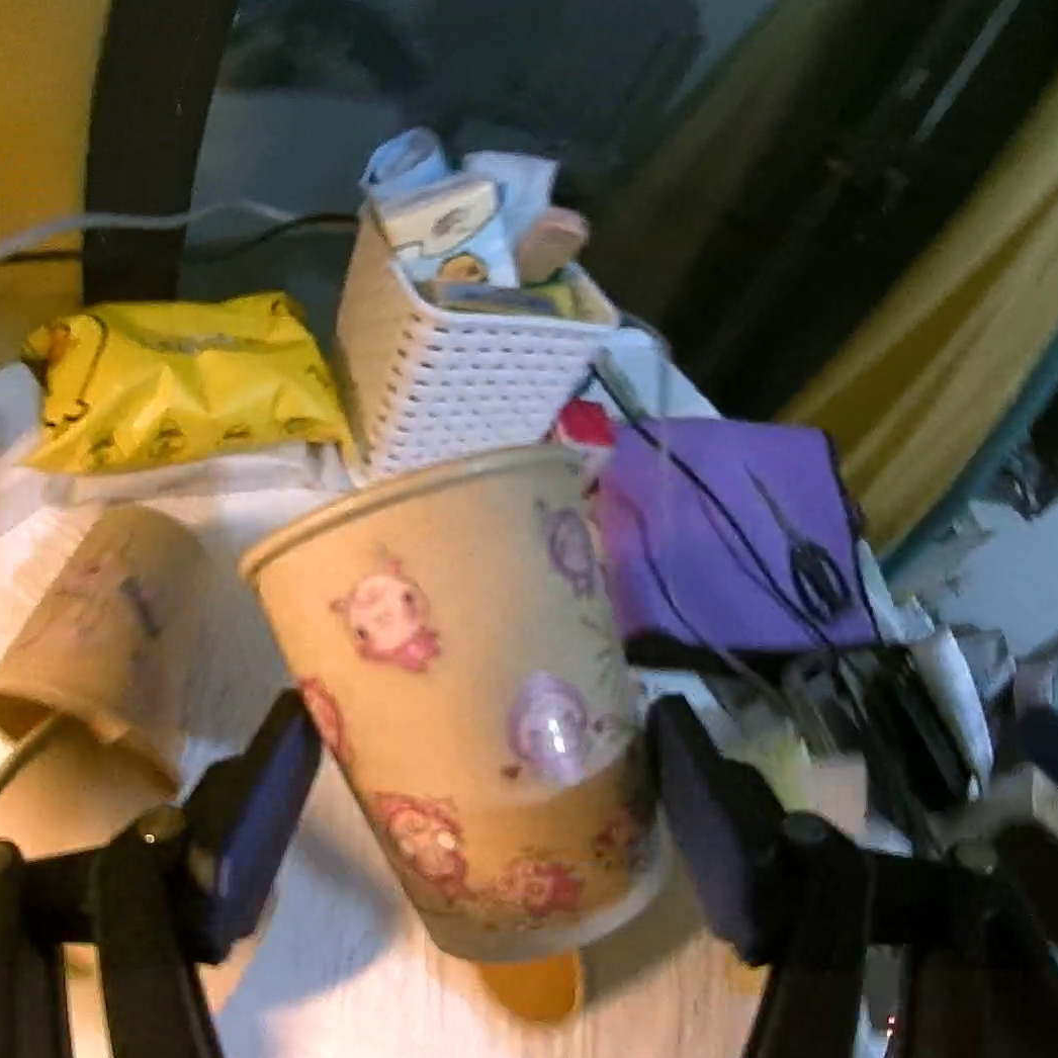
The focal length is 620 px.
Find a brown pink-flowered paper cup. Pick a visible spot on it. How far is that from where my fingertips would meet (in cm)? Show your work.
Where the fingertips would meet: pixel (479, 720), depth ≈ 13.1 cm
Brown pink-flowered paper cup: pixel (440, 613), depth ≈ 8.6 cm
Ahead = object depth − fingertip depth = 8.6 − 13.1 = -4.5 cm
Right of the fingertips ≈ -0.5 cm
Down from the fingertips ≈ -2.7 cm
Total distance = √(ahead² + right² + down²) = √((-4.5)² + (-0.5)² + (-2.7)²) = 5.3 cm
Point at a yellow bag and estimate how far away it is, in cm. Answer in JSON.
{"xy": [148, 385], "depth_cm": 18.3}
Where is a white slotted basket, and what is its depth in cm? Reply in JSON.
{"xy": [440, 385], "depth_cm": 23.9}
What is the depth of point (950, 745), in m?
0.31
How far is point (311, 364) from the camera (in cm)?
23.1
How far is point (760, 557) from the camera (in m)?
0.31
